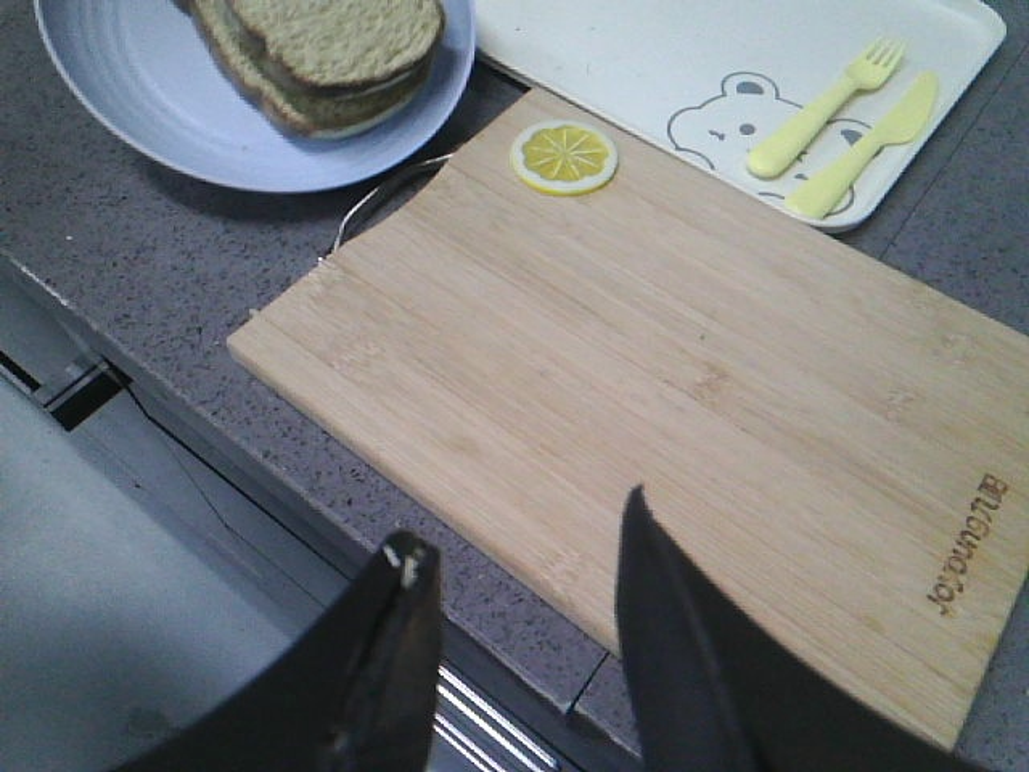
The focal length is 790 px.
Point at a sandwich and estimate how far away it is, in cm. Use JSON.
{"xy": [327, 68], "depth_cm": 41.4}
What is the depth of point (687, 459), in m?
0.337
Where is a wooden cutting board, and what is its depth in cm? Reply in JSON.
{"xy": [531, 354], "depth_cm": 36.3}
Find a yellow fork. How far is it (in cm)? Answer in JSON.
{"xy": [865, 73], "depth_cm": 49.5}
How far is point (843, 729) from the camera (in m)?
0.065
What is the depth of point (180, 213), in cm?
42.6
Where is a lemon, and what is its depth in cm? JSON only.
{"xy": [558, 156], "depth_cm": 43.2}
